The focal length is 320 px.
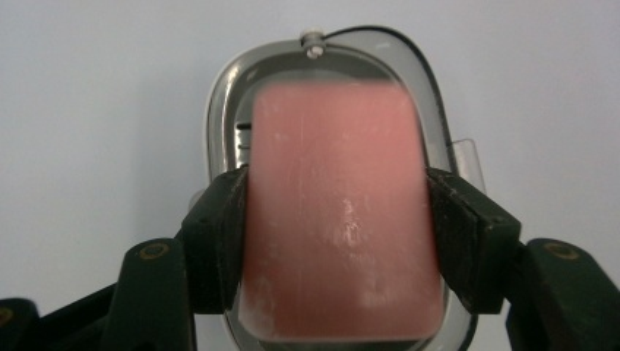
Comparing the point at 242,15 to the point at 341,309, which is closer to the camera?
the point at 341,309

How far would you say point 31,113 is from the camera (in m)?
0.17

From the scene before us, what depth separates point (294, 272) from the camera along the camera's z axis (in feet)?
0.22

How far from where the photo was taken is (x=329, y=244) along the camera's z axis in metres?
0.07

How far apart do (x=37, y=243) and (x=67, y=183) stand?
0.03 m

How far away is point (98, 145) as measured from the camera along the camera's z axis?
0.17 m

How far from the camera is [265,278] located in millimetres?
68

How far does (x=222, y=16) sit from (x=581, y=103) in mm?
202

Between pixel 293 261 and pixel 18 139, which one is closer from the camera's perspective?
pixel 293 261

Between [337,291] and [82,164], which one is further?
[82,164]

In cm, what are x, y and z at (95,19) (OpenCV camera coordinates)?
(-12.4, -9.0, 18.3)

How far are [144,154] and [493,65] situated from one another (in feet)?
0.64

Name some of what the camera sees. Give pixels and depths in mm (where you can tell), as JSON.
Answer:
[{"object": "pink soap bar", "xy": [339, 212], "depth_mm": 70}, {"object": "clear oval dish", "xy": [221, 123]}]

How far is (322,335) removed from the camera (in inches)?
2.59

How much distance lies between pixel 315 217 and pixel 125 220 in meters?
0.13

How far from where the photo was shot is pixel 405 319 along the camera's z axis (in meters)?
0.07

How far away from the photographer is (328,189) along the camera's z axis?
0.07m

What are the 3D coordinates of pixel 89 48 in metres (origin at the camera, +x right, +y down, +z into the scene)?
(-0.125, -0.072, 0.180)
